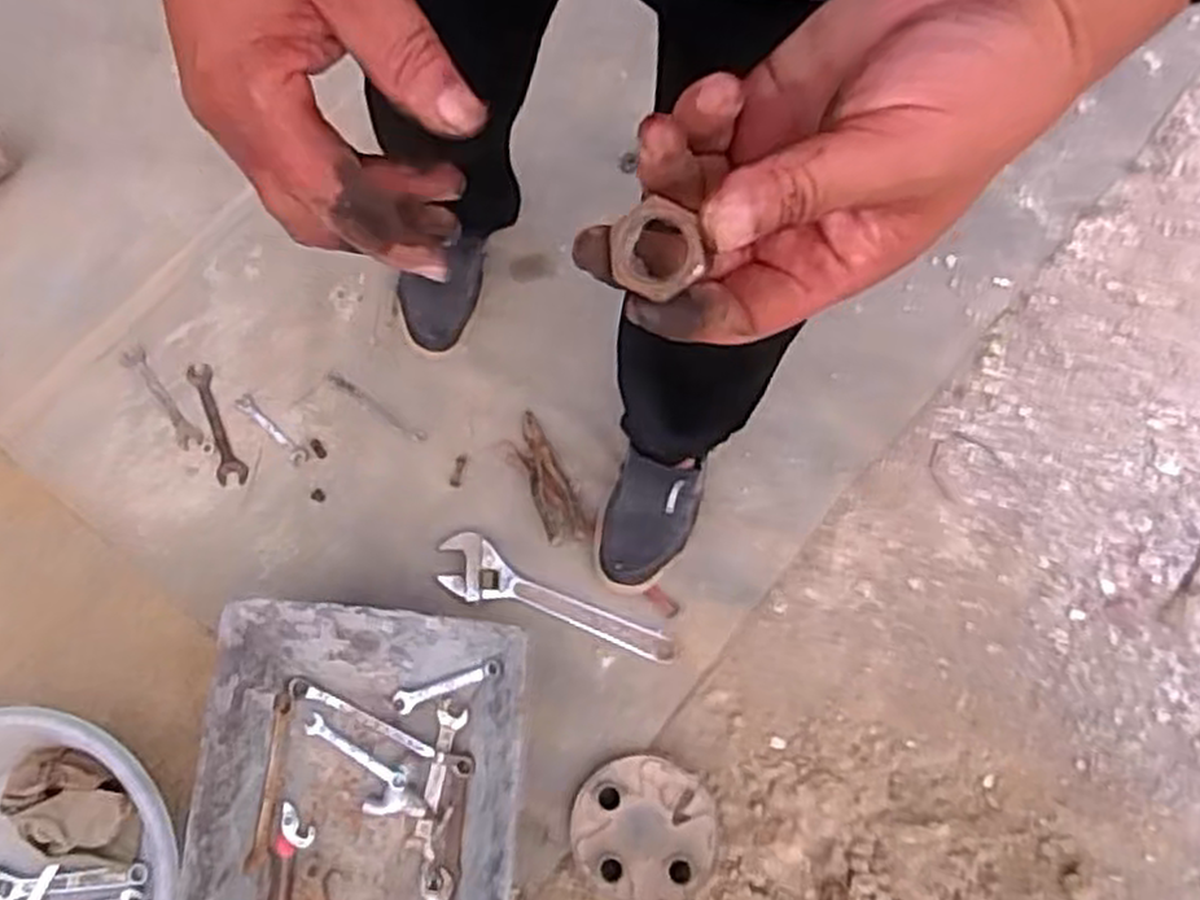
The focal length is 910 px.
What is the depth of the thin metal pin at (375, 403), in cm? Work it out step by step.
Edge pixels: (327, 374), (424, 439)
Physical size across the view ≈ 14.0 cm
Size in pixels = √((424 − 327)² + (439 − 374)²) = 117 px
Depth = focal length × physical size / size in pixels = 910 × 14.0 / 117 = 108.9 cm
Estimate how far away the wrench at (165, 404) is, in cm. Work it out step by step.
Edge pixels: (128, 349), (198, 450)
Physical size across the view ≈ 14.9 cm
Size in pixels = √((198 − 128)² + (450 − 349)²) = 123 px
Depth = focal length × physical size / size in pixels = 910 × 14.9 / 123 = 110.2 cm
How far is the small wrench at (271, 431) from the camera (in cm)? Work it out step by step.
Edge pixels: (240, 397), (305, 461)
Physical size across the view ≈ 10.9 cm
Size in pixels = √((305 − 240)² + (461 − 397)²) = 91 px
Depth = focal length × physical size / size in pixels = 910 × 10.9 / 91 = 109.0 cm
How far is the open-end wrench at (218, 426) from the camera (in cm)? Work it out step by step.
Edge pixels: (201, 363), (237, 485)
Physical size across the view ≈ 15.2 cm
Size in pixels = √((237 − 201)² + (485 − 363)²) = 127 px
Depth = focal length × physical size / size in pixels = 910 × 15.2 / 127 = 108.9 cm
